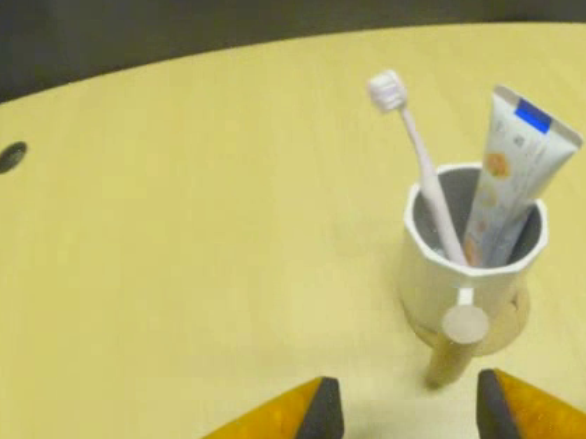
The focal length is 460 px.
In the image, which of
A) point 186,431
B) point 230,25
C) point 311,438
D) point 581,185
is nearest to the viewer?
point 311,438

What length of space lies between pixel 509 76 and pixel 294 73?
0.810ft

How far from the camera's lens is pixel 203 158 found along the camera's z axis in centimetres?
41.6

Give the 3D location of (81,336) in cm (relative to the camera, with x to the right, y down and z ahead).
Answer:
(-17.2, 10.3, 31.7)

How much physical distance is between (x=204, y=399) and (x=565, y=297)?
0.268 meters

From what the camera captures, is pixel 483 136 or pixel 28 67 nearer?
pixel 483 136

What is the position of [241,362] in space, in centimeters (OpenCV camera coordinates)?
(-3.9, 11.0, 29.1)

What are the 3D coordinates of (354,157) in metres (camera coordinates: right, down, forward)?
(0.054, -0.063, 0.392)

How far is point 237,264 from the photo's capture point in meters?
0.340

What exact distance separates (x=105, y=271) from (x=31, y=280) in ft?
0.281

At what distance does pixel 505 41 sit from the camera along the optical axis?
484 mm

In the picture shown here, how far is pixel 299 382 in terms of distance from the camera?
10.88 inches

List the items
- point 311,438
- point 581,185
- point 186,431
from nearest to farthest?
point 311,438
point 186,431
point 581,185

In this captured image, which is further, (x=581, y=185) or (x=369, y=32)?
(x=369, y=32)

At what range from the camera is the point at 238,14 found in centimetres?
50.4

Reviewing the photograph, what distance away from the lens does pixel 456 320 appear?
0.543ft

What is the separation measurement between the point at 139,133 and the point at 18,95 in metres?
0.303

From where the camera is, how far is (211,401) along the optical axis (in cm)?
27.5

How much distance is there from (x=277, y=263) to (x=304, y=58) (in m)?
0.305

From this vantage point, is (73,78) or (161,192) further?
(73,78)

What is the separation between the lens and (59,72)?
1.804 ft

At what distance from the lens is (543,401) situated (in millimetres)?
108

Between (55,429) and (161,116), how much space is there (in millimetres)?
363
